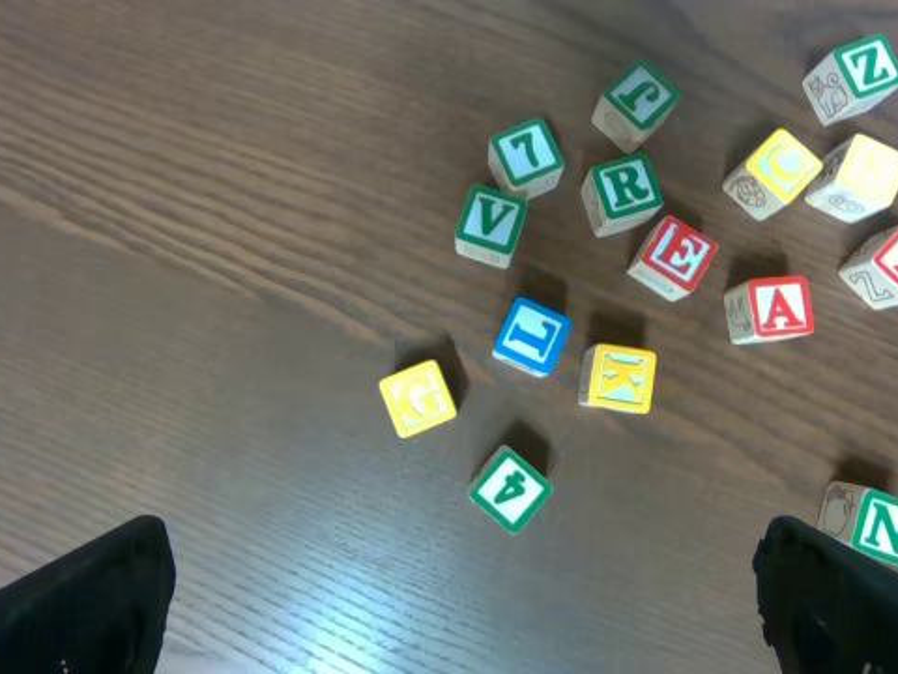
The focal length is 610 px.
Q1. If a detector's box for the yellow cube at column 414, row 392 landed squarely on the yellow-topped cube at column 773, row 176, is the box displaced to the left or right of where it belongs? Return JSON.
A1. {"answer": "right"}

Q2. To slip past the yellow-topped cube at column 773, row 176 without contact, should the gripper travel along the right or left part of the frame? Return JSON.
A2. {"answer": "left"}

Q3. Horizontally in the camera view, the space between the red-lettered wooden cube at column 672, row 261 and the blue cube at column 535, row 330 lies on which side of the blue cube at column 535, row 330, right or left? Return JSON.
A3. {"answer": "right"}

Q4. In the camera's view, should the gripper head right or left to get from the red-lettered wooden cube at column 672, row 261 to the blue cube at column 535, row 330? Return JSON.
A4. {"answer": "left"}

